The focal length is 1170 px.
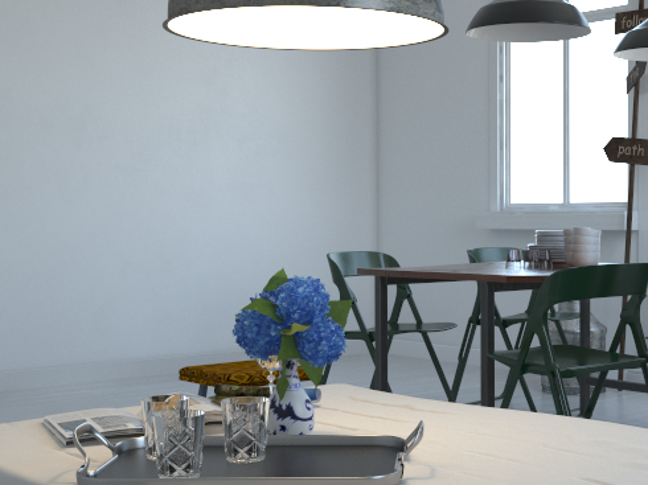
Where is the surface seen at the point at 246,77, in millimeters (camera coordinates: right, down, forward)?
(-607, -1317, 9468)

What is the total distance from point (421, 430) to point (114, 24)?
7.11m

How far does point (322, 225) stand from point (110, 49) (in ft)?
7.52

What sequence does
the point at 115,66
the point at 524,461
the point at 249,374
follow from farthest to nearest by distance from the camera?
the point at 115,66, the point at 249,374, the point at 524,461

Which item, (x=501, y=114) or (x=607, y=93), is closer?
(x=607, y=93)

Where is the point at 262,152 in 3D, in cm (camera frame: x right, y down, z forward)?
(-49, -72, 957)

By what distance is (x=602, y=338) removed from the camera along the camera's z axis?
768 cm

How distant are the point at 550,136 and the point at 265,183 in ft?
7.78

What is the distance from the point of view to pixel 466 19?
9317 mm

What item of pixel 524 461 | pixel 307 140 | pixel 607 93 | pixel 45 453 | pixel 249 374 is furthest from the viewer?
pixel 307 140

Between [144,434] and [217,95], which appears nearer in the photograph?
[144,434]

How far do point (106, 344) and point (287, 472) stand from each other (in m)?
6.80

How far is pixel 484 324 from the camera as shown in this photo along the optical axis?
527cm

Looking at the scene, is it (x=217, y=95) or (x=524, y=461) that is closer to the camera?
(x=524, y=461)

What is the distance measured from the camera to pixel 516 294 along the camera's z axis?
8909 mm

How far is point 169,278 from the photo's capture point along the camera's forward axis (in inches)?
358

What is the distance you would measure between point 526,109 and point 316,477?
715 cm

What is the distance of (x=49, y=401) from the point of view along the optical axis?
25.7ft

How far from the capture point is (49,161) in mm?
8528

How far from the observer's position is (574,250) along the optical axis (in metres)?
5.74

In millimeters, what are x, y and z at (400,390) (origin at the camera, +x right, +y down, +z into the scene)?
(520, 1011, 7998)

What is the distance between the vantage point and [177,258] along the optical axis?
30.0 ft

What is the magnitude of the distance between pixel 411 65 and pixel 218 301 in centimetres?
255
